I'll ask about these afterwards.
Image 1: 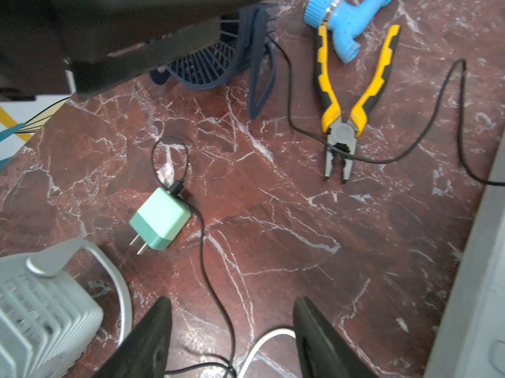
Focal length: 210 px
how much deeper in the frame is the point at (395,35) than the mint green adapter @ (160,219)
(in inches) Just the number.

1.4

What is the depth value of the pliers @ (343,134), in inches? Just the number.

8.3

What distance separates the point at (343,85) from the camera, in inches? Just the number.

9.6

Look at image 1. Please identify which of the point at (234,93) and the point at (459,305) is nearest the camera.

point at (459,305)

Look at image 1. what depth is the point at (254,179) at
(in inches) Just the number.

8.9

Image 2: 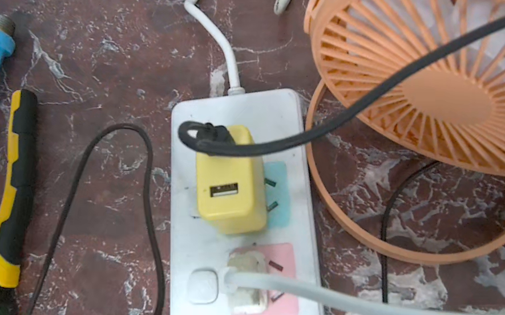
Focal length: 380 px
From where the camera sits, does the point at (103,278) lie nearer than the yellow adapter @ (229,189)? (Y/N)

N

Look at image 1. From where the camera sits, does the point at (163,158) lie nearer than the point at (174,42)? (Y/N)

N

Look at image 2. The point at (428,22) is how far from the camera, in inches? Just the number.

5.4

